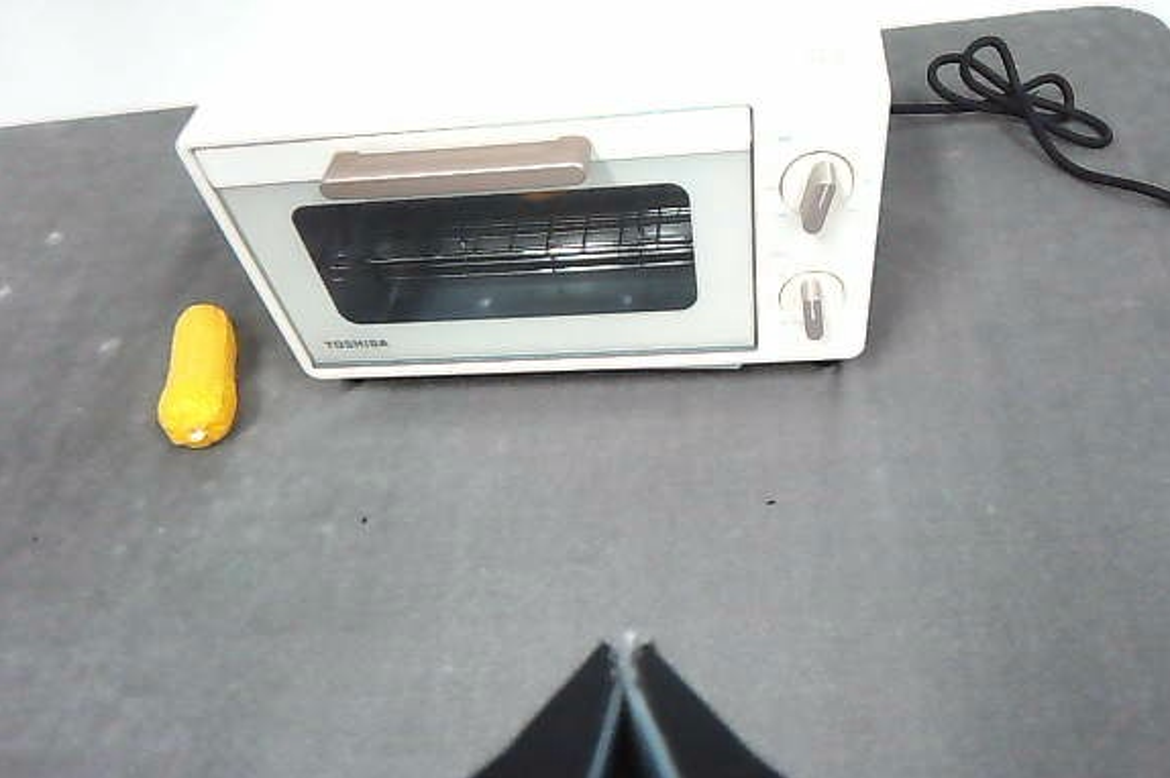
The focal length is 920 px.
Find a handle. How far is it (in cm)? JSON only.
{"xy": [559, 161], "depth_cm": 44.1}
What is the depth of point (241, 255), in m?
0.529
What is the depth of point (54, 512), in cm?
58.8
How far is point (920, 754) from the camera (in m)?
0.440
